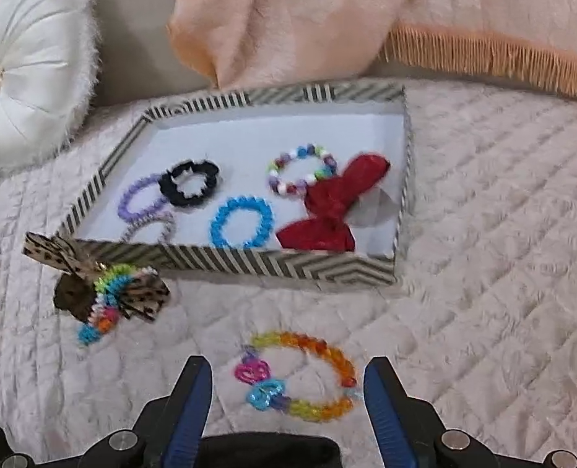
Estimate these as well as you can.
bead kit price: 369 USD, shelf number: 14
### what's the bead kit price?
The bead kit price is 369 USD.

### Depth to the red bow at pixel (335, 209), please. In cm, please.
29.2

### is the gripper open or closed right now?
The gripper is open, with its two fingers apart.

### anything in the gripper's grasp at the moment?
no, nothing

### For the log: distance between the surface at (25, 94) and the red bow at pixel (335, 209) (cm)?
55.2

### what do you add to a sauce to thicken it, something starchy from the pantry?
cornstarch slurry

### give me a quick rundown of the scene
A white tray with a striped rim sits on a pale quilted cover, holding several beaded bracelets and a red bow. Outside it there's a multicolored beaded bracelet in front and a leopard-print bow with more colorful beads on the left. Two dark gripper fingers come in from the bottom edge, and a peach fringed cloth is at the back.

